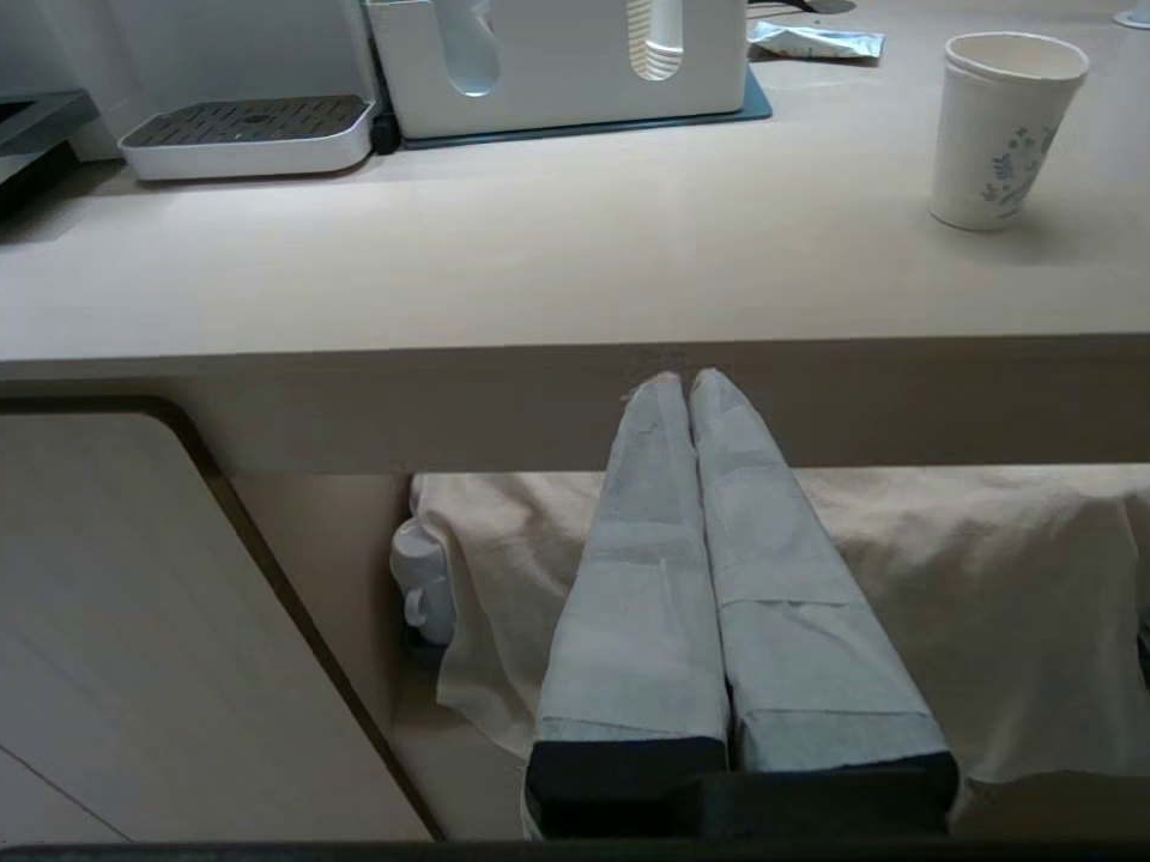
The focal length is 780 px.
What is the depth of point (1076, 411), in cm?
42.9
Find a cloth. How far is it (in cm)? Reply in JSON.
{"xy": [1010, 560], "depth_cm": 68.9}
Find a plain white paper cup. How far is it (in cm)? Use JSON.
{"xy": [1016, 73], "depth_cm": 43.4}
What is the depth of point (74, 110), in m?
0.59
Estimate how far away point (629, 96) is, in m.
0.61
